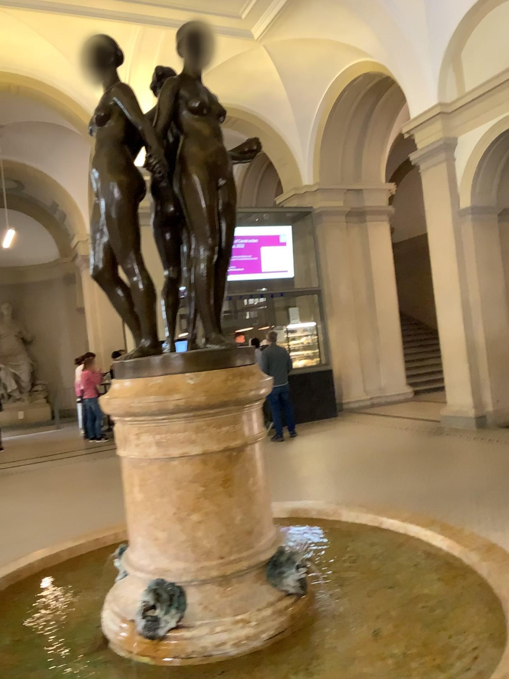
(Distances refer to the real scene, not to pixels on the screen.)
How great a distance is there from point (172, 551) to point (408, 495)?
1.48 meters

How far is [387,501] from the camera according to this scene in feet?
8.23

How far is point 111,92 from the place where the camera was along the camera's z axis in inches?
66.0

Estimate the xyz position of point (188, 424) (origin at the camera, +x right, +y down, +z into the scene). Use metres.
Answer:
(-0.19, 0.24, 1.56)

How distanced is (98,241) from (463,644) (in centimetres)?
152

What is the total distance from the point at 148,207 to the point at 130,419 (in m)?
0.64

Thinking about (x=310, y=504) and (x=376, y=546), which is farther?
(x=310, y=504)

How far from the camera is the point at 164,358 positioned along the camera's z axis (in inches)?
64.6

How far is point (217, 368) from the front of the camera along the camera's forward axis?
1601mm

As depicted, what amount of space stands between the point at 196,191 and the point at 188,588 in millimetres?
1114

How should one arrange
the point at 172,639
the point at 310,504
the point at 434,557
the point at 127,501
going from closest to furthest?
1. the point at 172,639
2. the point at 127,501
3. the point at 434,557
4. the point at 310,504

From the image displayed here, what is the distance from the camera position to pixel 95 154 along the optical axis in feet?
5.34

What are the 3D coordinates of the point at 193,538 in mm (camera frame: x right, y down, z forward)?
(-171, 555, 1564)

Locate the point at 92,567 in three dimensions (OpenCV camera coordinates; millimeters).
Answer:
(-696, 984, 2424)

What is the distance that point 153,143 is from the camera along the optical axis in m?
1.58

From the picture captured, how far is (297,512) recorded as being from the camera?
8.46 feet

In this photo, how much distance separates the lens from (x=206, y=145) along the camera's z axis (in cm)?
166

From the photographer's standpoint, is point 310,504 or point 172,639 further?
point 310,504

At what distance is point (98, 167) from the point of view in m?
1.63

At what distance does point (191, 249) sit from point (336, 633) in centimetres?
121

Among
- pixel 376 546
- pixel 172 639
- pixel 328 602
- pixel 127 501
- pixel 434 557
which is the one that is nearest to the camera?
pixel 172 639

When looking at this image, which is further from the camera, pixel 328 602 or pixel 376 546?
pixel 376 546

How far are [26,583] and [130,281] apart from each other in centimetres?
137
